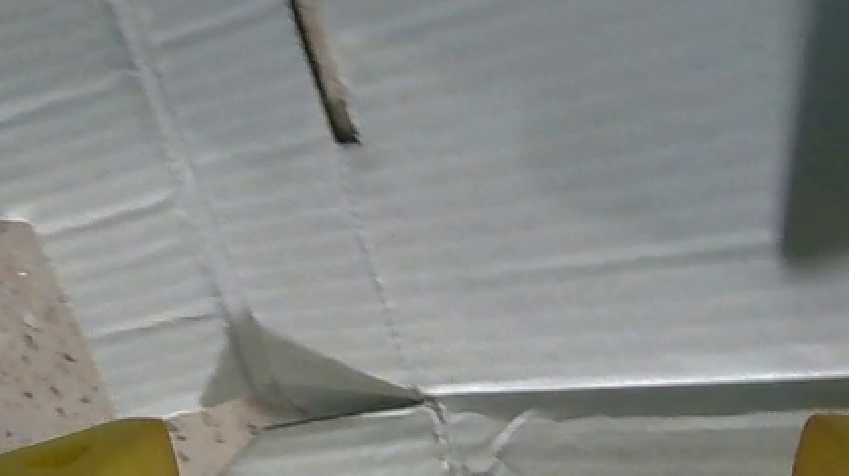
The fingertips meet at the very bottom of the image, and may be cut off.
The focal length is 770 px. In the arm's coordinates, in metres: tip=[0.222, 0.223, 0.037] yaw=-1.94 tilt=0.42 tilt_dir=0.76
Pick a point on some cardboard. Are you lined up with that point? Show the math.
Cardboard: pixel (544, 321)
Spot straight below the gripper: (548, 351)
Gap right in the picture ≈ -0.001 m
Gap up in the picture ≈ 0.005 m
Picture right, in the arm's axes = (cos(yaw), sin(yaw)) = (cos(-1.94), sin(-1.94)) = (-0.361, -0.933)
Picture up, in the arm's axes = (-sin(yaw), cos(yaw)) = (0.933, -0.361)
Move = gap right × picture right + gap up × picture up = -0.001 × (-0.361, -0.933) + 0.005 × (0.933, -0.361) = (0.005, -0.001) m
Target = tip + move = (0.222, 0.223) + (0.005, -0.001) = (0.227, 0.222) m
Distance to move = √(0.005² + (-0.001)²) = 0.005 m
Lined up (within 0.02 m)? 0.005 < 0.02, so yes
